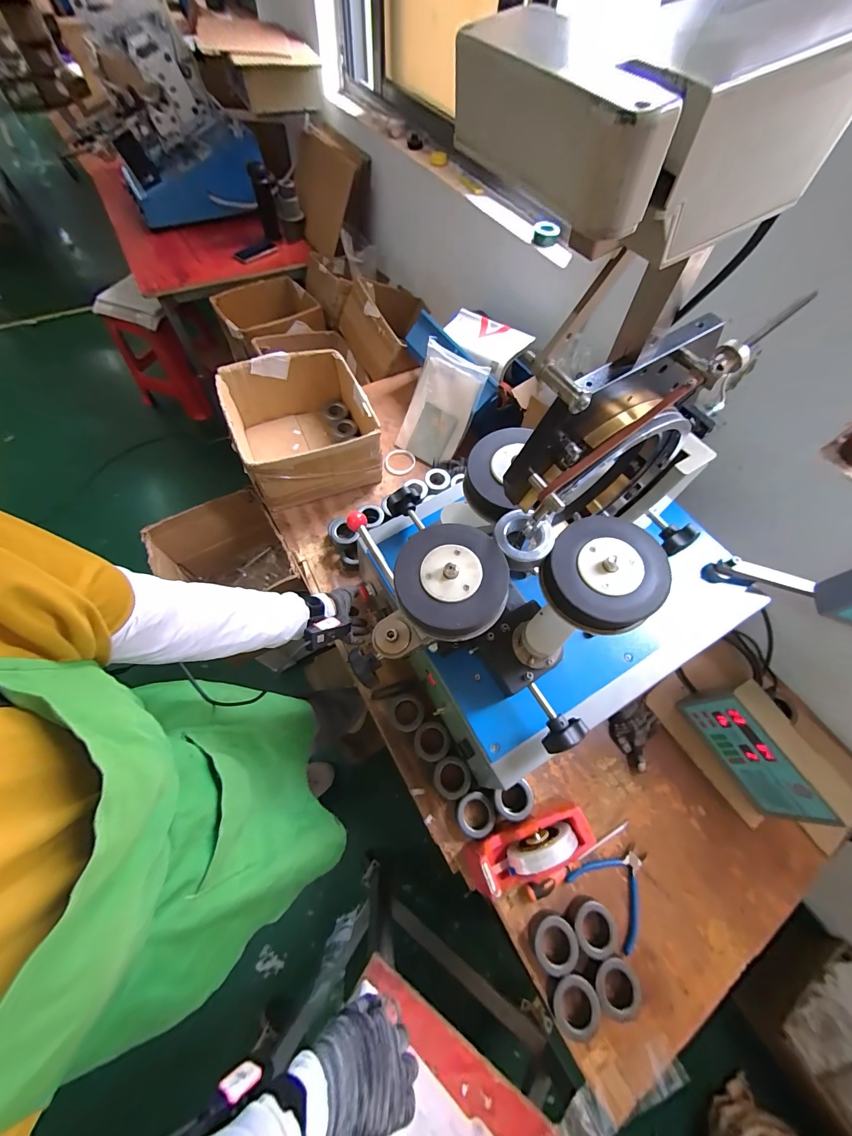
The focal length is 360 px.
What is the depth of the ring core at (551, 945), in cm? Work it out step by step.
Opposite edges: (554, 912), (554, 979)
Real size parallel to the image plane: about 10.8 cm
Apparent size = 979 - 912 = 67 px
Depth = focal length * real size / apparent size = 360 * 10.8 / 67 = 58.0 cm
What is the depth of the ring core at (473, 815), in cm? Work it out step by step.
Opposite edges: (475, 791), (475, 839)
Real size parallel to the image plane: about 8.9 cm
Apparent size = 839 - 791 = 48 px
Depth = focal length * real size / apparent size = 360 * 8.9 / 48 = 66.8 cm
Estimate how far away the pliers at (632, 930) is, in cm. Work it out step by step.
Opposite edges: (627, 848), (627, 956)
Real size parallel to the image plane: about 19.1 cm
Apparent size = 956 - 848 = 108 px
Depth = focal length * real size / apparent size = 360 * 19.1 / 108 = 63.7 cm
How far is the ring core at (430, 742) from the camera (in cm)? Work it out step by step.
Opposite edges: (432, 721), (432, 763)
Real size parallel to the image plane: about 8.4 cm
Apparent size = 763 - 721 = 42 px
Depth = focal length * real size / apparent size = 360 * 8.4 / 42 = 72.0 cm
